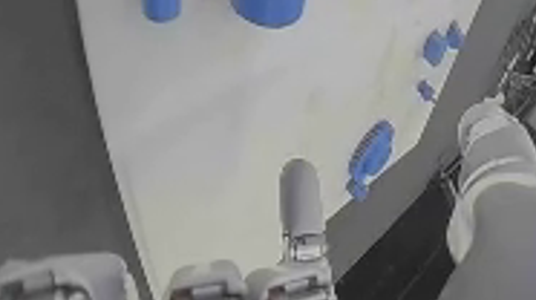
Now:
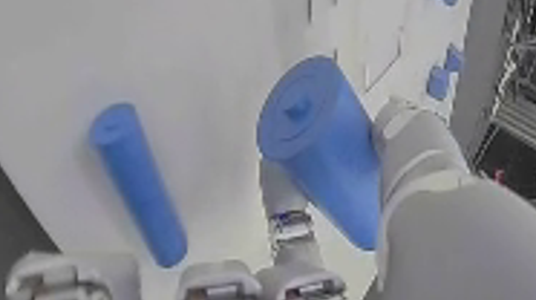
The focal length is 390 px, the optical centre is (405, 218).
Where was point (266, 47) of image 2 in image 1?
out of view
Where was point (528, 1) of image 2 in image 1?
[532, 39]
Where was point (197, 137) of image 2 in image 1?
out of view
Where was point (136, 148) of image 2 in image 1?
out of view
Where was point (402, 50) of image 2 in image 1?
out of view
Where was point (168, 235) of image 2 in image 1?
out of view
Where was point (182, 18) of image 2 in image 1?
out of view
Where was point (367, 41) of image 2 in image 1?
out of view
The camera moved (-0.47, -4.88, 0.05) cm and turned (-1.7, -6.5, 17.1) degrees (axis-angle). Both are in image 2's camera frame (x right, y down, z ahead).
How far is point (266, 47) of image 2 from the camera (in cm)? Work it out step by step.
In image 1: out of view, so can't triangulate
Estimated depth: about 14.2 cm
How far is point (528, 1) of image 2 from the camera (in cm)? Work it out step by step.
In image 1: (532, 39)
Lens distortion: too large to triangulate
Estimated depth: about 72.1 cm
